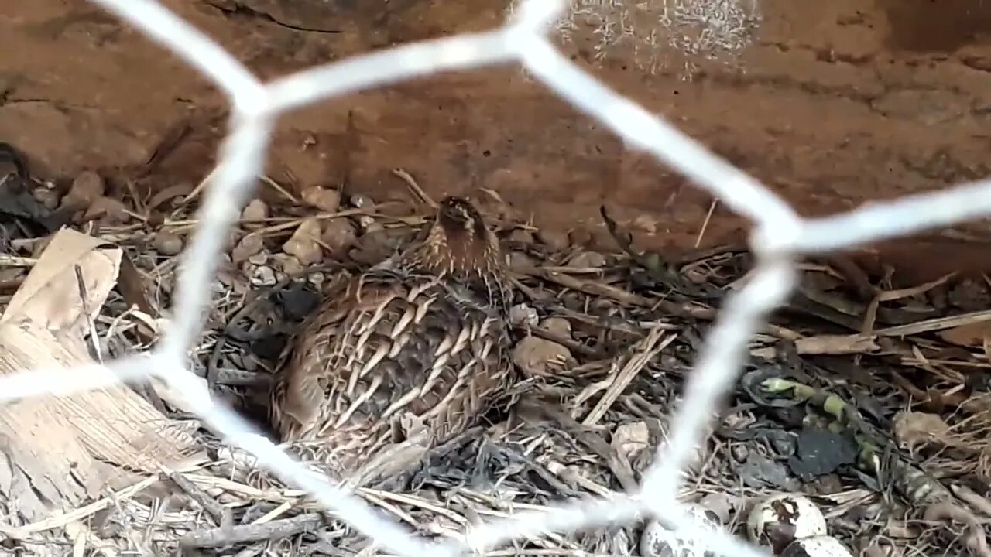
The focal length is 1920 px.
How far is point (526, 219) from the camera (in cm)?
96.0
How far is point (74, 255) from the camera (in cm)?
81.6
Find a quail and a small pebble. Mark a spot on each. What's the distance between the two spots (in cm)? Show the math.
Quail: at (400, 347), depth ≈ 82.0 cm
Small pebble: at (541, 357), depth ≈ 89.2 cm
Offset in the image plane ≈ 6.2 cm
Depth offset = 89.2 − 82.0 = 7.2 cm
Distance = √(offset in the image plane² + depth offset²) = √(6.2² + 7.2²) = 9.5 cm
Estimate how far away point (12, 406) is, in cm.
76.9
